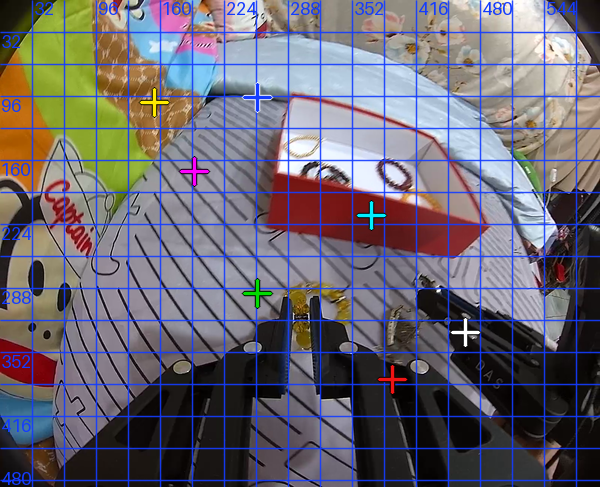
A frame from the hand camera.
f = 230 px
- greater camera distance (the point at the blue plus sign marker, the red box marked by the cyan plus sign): the point at the blue plus sign marker
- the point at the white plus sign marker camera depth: 106 mm
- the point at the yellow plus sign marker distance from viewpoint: 266 mm
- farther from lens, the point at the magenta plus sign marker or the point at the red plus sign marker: the point at the magenta plus sign marker
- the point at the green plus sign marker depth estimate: 171 mm
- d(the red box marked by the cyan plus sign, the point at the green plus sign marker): 111 mm
